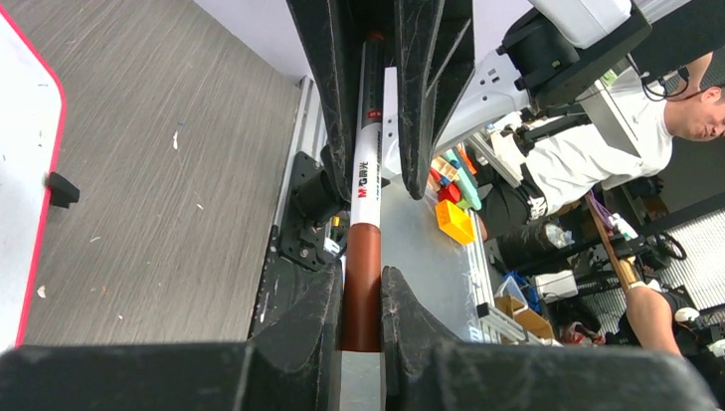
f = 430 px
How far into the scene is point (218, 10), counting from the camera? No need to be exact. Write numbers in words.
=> seventy centimetres
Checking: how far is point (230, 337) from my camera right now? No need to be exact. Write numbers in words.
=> forty-five centimetres
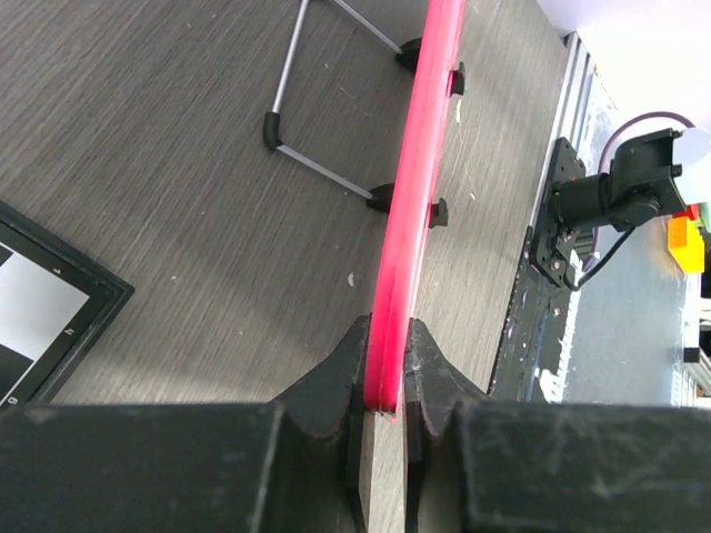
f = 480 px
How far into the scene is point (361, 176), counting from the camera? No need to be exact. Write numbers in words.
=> thirty-nine centimetres
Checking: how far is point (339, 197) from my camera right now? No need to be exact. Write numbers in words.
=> thirty-seven centimetres
